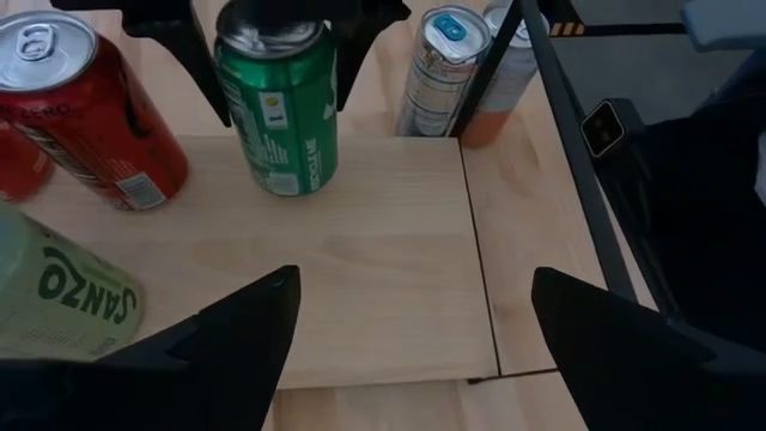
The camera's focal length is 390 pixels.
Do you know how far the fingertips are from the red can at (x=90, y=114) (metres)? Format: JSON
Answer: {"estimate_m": 0.197}
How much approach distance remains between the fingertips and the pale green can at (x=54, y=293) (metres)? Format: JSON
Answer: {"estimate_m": 0.059}
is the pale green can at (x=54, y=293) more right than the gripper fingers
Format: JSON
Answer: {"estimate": false}
